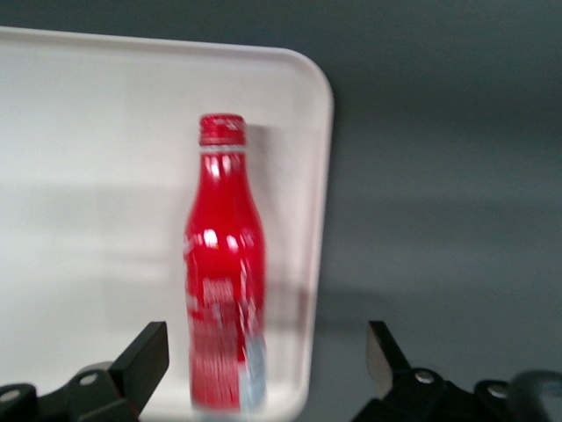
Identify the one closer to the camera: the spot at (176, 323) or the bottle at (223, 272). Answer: the bottle at (223, 272)
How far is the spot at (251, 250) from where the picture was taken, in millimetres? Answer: 199 millimetres
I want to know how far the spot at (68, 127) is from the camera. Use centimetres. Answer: 23.5 centimetres
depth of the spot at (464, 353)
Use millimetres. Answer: 258 millimetres
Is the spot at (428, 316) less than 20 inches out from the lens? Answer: yes
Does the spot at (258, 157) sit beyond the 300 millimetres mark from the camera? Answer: no
